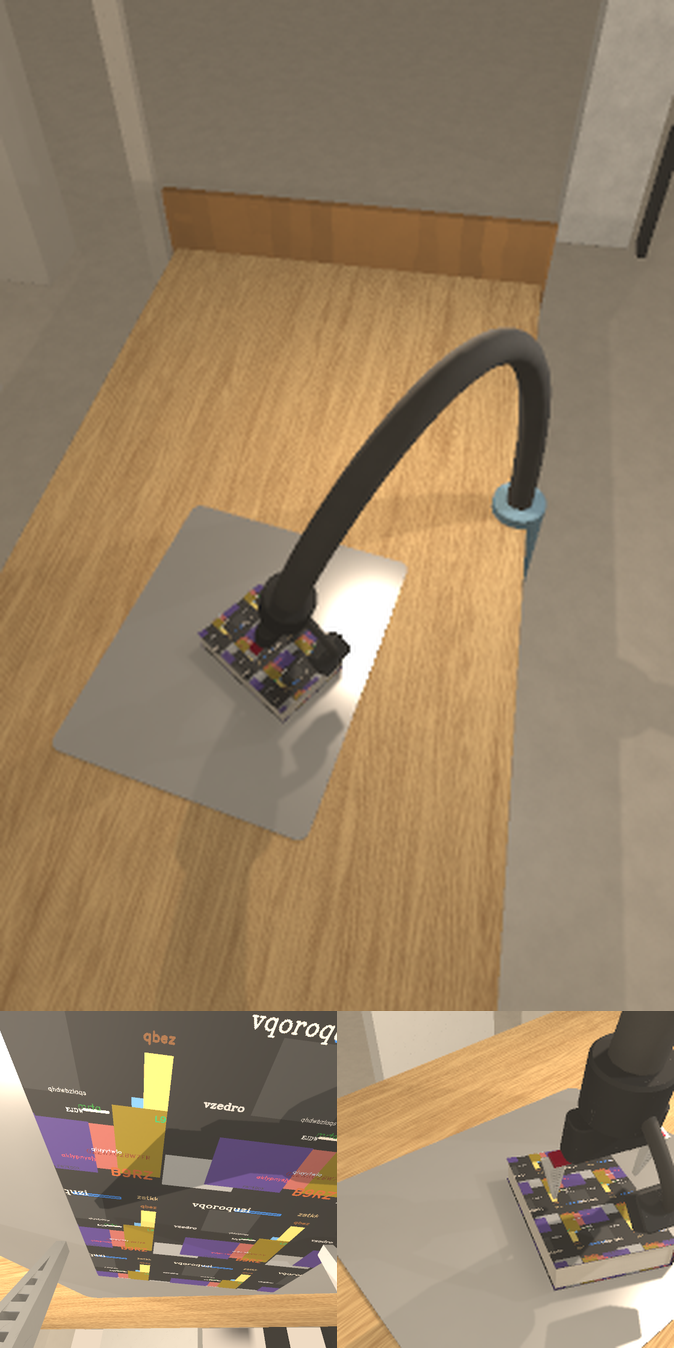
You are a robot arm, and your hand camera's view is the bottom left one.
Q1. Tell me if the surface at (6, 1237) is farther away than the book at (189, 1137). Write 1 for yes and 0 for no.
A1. 1

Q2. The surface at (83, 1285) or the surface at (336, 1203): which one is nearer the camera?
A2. The surface at (336, 1203).

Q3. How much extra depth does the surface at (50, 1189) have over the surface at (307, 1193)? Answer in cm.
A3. 6.4 cm.

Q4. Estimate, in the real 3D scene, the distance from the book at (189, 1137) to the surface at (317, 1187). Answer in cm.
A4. 4.8 cm.

